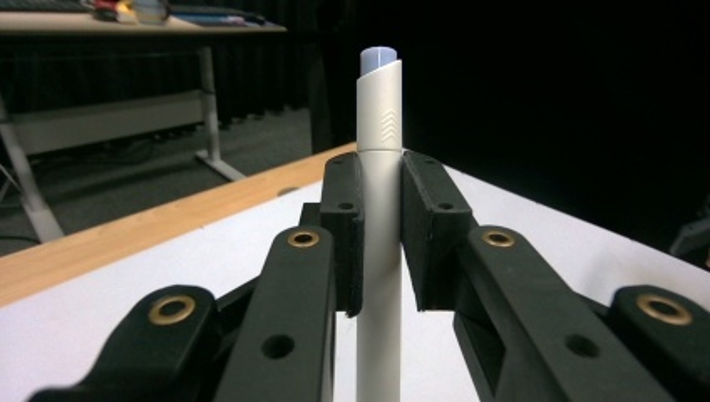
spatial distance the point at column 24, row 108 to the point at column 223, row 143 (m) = 1.0
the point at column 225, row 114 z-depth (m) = 2.4
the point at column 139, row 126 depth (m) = 1.6
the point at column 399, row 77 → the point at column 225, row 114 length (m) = 2.5
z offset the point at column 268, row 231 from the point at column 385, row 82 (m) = 0.3
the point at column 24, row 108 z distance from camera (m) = 1.4
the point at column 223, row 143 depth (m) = 2.2
